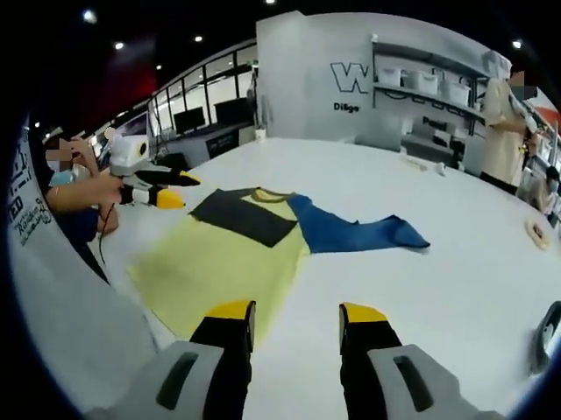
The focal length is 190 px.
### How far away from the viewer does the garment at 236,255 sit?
Maybe 33.1 cm.

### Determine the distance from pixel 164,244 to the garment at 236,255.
Somewhere around 20.6 cm.

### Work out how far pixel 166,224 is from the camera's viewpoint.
Around 43.7 cm.

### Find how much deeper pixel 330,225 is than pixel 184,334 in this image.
Depth difference is 16.4 cm.

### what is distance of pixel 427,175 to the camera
Depth: 51.9 cm.

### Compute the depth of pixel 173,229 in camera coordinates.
Its depth is about 41.4 cm.

